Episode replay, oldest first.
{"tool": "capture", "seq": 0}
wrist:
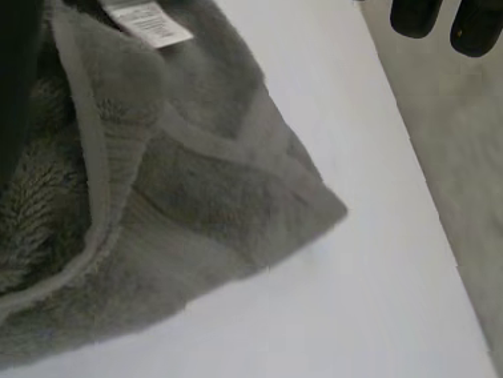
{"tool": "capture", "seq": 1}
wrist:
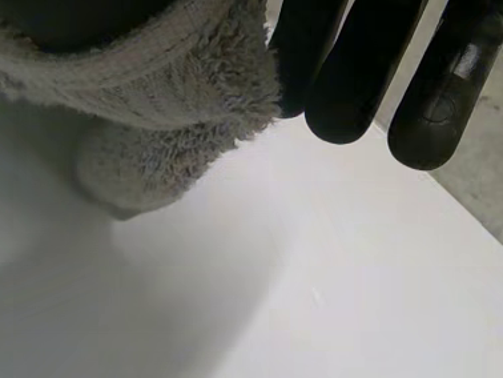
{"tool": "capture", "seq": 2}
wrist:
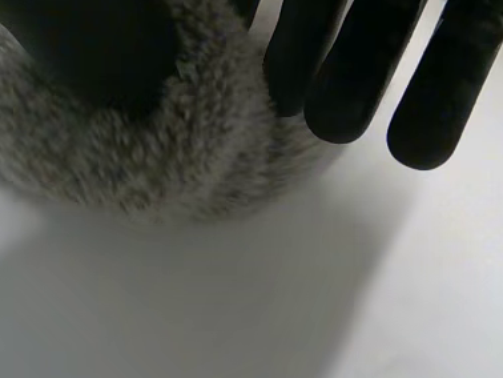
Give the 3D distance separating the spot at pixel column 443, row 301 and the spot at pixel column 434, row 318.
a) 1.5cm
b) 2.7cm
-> a
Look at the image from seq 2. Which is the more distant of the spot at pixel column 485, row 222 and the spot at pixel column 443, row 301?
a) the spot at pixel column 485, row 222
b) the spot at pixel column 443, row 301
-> a
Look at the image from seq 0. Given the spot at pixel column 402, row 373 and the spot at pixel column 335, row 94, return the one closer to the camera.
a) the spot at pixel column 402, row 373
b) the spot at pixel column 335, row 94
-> a
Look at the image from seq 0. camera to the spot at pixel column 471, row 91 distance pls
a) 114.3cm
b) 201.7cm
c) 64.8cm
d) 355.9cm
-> c
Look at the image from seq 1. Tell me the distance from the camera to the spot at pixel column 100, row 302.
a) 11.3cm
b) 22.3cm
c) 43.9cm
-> b
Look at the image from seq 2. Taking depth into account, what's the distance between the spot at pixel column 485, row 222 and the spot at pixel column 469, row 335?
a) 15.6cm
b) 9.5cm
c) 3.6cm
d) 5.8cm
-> b
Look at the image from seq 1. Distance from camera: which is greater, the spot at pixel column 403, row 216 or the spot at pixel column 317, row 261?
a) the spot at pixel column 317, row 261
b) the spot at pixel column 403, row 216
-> b
